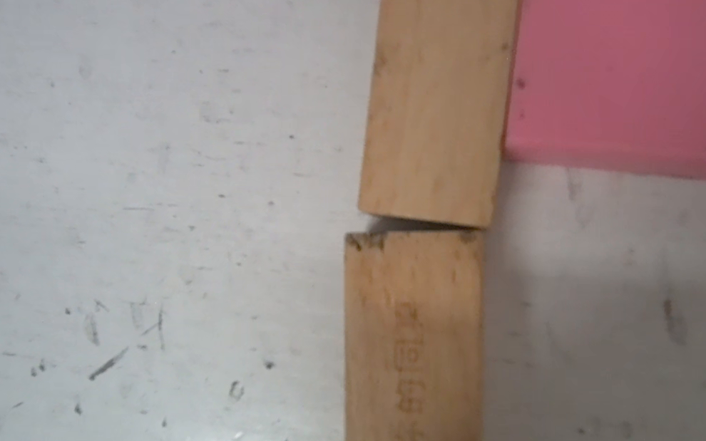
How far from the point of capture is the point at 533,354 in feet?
0.296

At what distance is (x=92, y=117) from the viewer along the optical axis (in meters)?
0.120

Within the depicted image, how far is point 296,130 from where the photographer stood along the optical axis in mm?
107

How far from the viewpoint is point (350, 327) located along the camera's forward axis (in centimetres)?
8.5

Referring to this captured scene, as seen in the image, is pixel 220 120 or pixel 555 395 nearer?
pixel 555 395

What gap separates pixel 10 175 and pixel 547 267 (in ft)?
0.408

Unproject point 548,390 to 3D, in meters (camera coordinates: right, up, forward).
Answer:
(0.039, -0.032, 0.089)

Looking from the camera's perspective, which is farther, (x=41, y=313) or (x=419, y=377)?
(x=41, y=313)

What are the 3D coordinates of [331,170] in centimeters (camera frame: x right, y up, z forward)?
(-0.4, 0.9, 10.4)

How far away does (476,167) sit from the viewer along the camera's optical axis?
82mm

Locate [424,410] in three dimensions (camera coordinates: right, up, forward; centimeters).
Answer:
(1.3, -3.1, 8.1)

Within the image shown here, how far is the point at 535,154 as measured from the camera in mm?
84

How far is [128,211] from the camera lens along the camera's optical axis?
0.117 meters

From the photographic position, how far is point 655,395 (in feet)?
0.274

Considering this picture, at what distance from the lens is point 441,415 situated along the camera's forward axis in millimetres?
80

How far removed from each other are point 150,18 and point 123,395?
0.261 ft

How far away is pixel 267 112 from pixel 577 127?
0.209ft

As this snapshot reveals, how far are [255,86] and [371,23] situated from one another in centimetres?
2.8

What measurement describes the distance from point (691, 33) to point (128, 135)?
0.372ft

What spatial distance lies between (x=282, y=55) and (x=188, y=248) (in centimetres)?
4.4

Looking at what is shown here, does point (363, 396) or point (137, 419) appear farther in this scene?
point (137, 419)
